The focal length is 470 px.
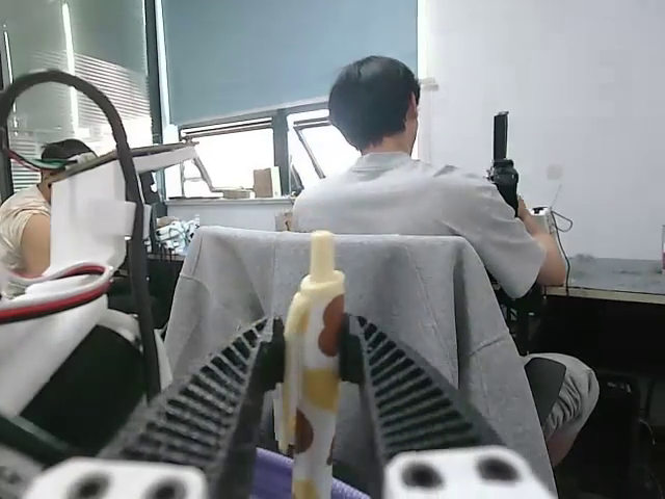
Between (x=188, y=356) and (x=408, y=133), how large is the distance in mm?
540

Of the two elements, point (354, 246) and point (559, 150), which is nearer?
point (354, 246)

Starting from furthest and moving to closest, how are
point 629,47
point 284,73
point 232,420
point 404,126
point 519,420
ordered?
1. point 284,73
2. point 629,47
3. point 404,126
4. point 519,420
5. point 232,420

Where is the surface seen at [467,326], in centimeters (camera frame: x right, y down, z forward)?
(14.2, 8.7, 52.7)

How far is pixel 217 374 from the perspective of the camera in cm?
10.4

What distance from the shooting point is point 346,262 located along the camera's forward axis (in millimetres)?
575

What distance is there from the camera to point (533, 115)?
66.01 inches

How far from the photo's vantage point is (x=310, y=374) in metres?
0.127

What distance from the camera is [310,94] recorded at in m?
2.276

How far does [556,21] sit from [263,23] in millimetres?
1418

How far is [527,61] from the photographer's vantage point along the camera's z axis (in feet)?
5.471

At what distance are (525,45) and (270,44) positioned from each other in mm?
1267

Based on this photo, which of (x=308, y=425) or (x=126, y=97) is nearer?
(x=308, y=425)

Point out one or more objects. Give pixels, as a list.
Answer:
- pen (315, 282)

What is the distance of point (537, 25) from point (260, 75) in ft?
4.508

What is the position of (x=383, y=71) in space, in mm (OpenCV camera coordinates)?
(76, -315, 828)

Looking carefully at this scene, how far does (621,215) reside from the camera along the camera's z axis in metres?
1.553

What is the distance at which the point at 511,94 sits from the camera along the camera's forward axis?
1.710 metres
